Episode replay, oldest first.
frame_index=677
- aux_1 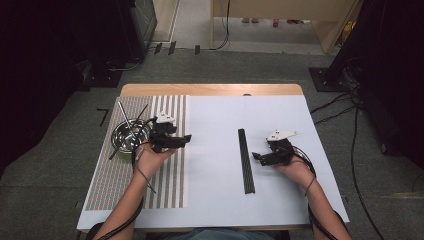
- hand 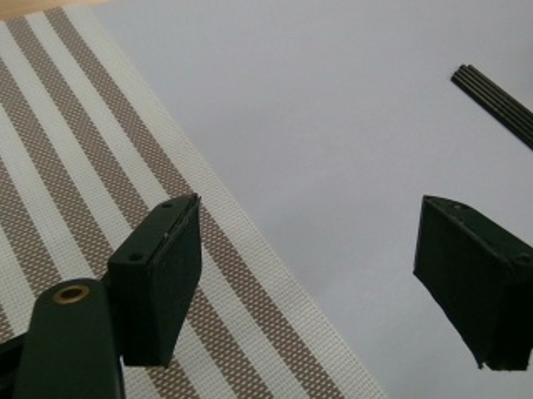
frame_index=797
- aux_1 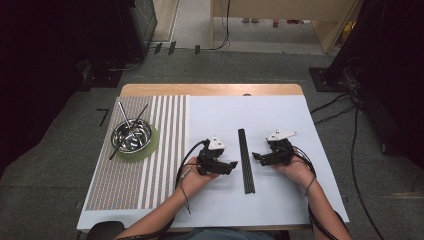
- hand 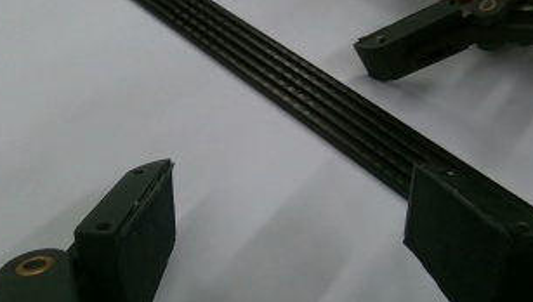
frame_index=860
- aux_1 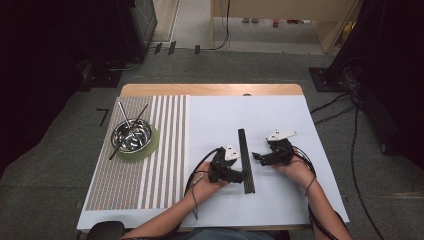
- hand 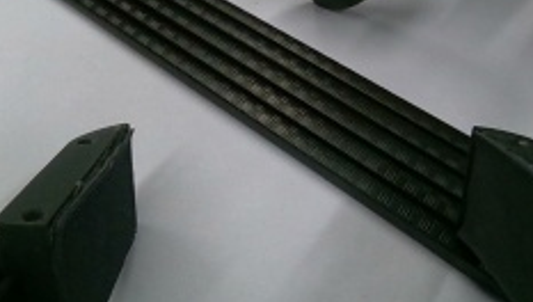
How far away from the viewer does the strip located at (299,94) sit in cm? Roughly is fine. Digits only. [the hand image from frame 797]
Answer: 15
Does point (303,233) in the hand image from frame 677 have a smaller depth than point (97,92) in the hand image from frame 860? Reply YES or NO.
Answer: NO.
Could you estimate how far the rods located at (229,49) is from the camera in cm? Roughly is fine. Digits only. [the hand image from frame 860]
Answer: 12
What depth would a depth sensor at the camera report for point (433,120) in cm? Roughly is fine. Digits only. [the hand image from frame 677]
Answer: 23
